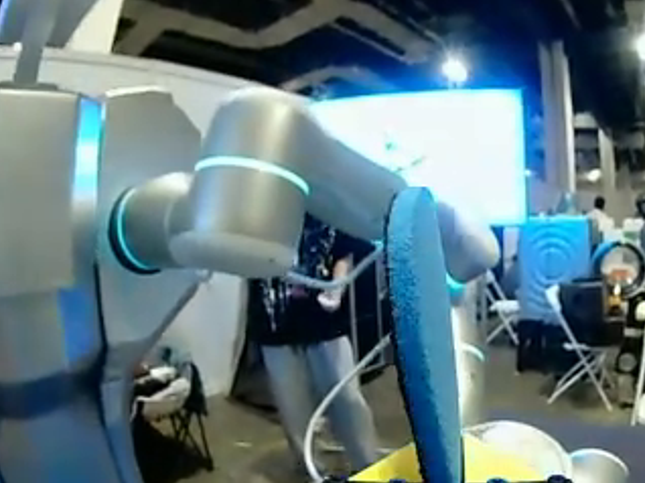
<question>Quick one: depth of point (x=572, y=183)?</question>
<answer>446.2 cm</answer>
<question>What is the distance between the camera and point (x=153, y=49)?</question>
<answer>392.4 cm</answer>
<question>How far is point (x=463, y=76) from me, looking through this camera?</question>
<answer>496.3 cm</answer>
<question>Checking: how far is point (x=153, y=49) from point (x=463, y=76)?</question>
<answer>372.2 cm</answer>
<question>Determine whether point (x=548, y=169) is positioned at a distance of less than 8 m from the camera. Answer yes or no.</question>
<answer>yes</answer>
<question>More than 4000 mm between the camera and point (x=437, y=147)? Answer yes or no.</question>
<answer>no</answer>
